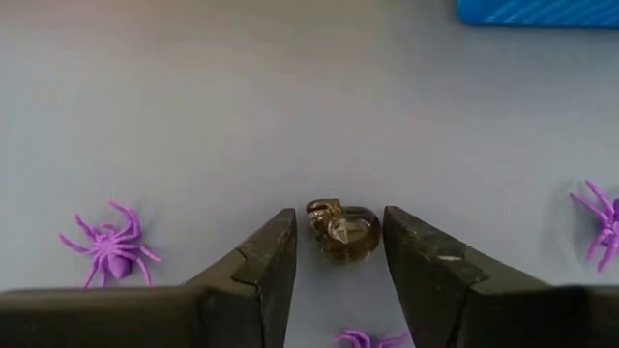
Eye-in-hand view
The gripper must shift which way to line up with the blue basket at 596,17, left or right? Right
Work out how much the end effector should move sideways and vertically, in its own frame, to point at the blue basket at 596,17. Right: 3.5 inches / up: 2.7 inches
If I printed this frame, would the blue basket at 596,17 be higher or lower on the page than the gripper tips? Higher
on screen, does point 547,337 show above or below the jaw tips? Below
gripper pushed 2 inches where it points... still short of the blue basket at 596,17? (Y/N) N
